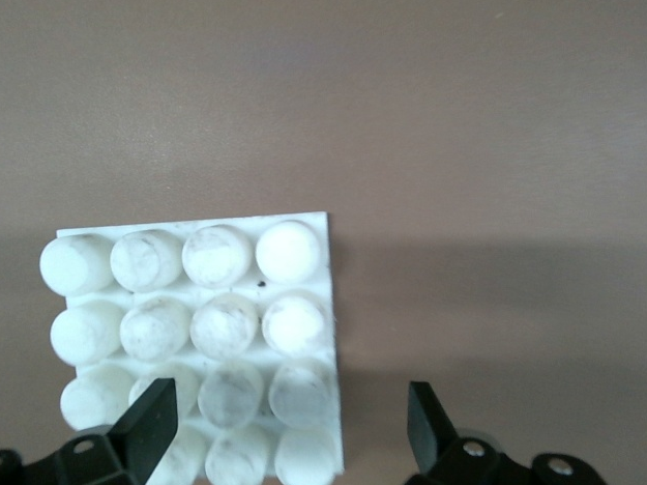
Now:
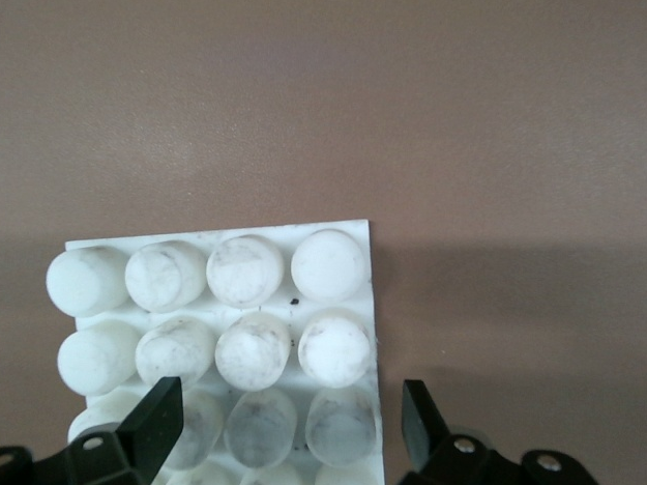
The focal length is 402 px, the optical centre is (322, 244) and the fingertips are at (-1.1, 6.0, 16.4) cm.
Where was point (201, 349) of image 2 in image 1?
[178, 325]
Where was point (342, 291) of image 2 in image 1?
[300, 274]
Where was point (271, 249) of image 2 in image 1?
[239, 237]
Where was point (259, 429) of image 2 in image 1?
[228, 394]
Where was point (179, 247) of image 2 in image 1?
[158, 235]
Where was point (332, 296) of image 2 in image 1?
[292, 279]
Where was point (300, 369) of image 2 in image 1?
[264, 342]
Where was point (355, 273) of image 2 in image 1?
[311, 258]
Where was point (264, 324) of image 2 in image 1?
[232, 303]
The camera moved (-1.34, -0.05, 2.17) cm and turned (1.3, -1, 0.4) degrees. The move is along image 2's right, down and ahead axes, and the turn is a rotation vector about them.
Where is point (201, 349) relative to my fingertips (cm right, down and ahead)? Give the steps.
Match in image 1: (178, 325)
Lens distortion: small
With the camera's turn undone = (178, 325) rotated by (-1.3, 1, -0.4) degrees = (186, 335)
Disparity in x = 186 - 201 = -15 px
Pixels from centre = 186 - 322 = -136 px
Depth = (focal length * move right - pixels from centre * move ahead) / disparity = (402 * (-1.34) - (-136) * 2.17) / (-15) = (-538.68 - (-295.12)) / (-15) = -243.56 / (-15) = 16.2 cm
Right of the camera = (x - centre x) * depth / focal length = (201 - 322) * 16.2 / 402 = -4.9 cm
Down from the camera = (y - centre y) * depth / focal length = (349 - 244) * 16.2 / 402 = 4.2 cm
Offset = (right, down, depth) - fingertips = (-4.9, 4.2, 16.2) - (-1.1, 6.0, 16.4) = (-3.8, -1.8, -0.2) cm
If I closed now, would that point be between the fingertips? maybe
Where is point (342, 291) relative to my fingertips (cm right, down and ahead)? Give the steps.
Match in image 1: (300, 274)
Lens distortion: small
With the camera's turn undone = (300, 274) rotated by (-1.3, 1, -0.4) degrees = (307, 283)
Disparity in x = 307 - 342 = -35 px
Pixels from centre = 307 - 322 = -15 px
Depth = (focal length * move right - pixels from centre * move ahead) / disparity = (402 * (-1.34) - (-15) * 2.17) / (-35) = (-538.68 - (-32.55)) / (-35) = -506.13 / (-35) = 14.5 cm
Right of the camera = (x - centre x) * depth / focal length = (342 - 322) * 14.5 / 402 = 0.7 cm
Down from the camera = (y - centre y) * depth / focal length = (291 - 244) * 14.5 / 402 = 1.7 cm
Offset = (right, down, depth) - fingertips = (0.7, 1.7, 14.5) - (-1.1, 6.0, 16.4) = (1.8, -4.3, -1.9) cm
If I closed now, would that point be between the fingertips? no
